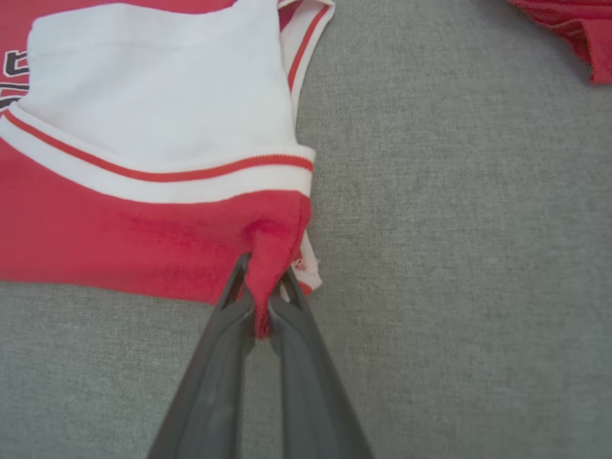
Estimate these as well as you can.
- How far does pixel [161, 340] lie from the point of view of this shot in centimeters?
- 11.6 centimeters
- What's the z-distance of pixel [111, 104] from the camera in centimeters?
- 13.5 centimeters
- pixel [161, 234] further than 6 centimeters from cam
(yes/no)
- Yes
- How much distance separates the camera from pixel [266, 379] in centimeters?
- 11.2 centimeters
- the depth at pixel [37, 222] in centimeters?
- 12.8 centimeters
